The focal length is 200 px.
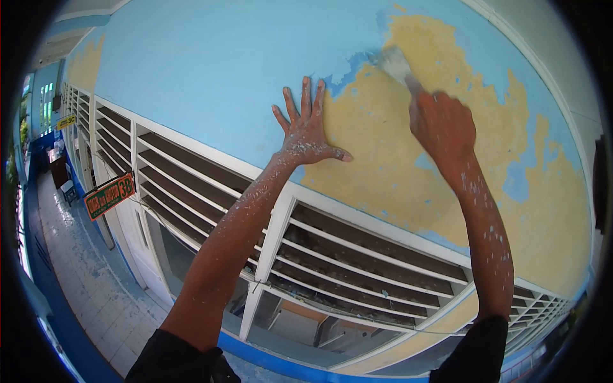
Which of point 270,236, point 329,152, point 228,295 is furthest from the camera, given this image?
point 270,236

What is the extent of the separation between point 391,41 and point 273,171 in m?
0.352

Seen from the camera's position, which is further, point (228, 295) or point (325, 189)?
point (325, 189)

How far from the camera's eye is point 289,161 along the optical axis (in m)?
0.329

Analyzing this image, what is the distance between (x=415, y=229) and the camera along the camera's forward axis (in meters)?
0.440

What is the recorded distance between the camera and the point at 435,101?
0.196 meters

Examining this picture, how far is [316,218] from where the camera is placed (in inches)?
22.43

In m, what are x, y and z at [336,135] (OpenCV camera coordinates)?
(0.059, -0.106, 0.401)

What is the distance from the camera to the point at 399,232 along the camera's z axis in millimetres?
452

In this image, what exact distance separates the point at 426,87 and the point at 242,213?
16.22 inches

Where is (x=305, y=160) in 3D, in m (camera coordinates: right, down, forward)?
(-0.006, -0.045, 0.354)

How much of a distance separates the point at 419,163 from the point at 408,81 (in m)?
0.195

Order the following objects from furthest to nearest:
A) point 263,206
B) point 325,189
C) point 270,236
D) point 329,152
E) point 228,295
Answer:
1. point 270,236
2. point 325,189
3. point 329,152
4. point 263,206
5. point 228,295

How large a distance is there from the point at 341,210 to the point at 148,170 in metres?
0.841

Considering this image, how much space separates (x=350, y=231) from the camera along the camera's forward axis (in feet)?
1.838

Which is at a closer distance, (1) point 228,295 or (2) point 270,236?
(1) point 228,295

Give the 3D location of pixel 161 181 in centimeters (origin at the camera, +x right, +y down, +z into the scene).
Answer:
(-62.1, -1.8, 65.8)

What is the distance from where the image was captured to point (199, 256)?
211mm

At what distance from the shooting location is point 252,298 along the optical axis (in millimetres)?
779

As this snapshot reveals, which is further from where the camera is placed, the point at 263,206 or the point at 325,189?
the point at 325,189

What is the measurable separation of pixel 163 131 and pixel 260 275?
639 mm

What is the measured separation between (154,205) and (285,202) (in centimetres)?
73.6

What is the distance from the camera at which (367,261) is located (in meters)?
0.595
